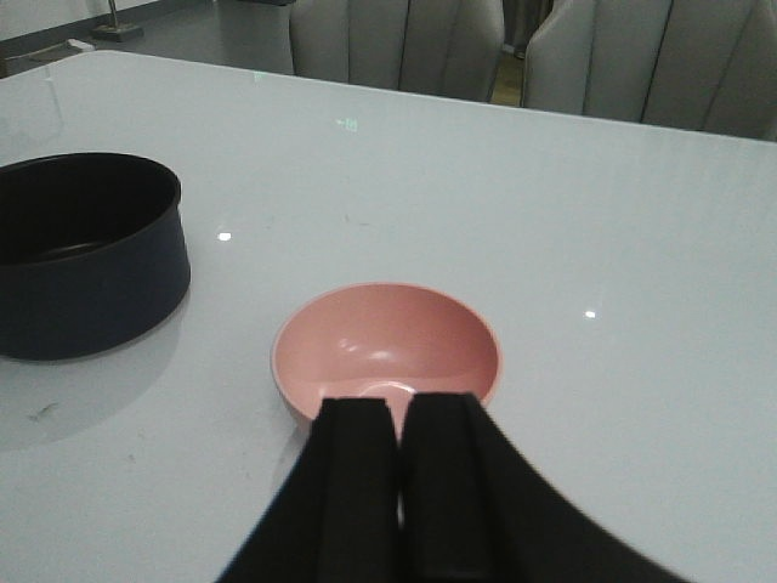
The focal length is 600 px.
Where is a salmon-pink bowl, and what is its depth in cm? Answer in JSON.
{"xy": [387, 345], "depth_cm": 40.8}
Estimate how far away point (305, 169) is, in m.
0.679
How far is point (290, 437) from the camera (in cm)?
37.1
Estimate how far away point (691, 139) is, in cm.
74.6
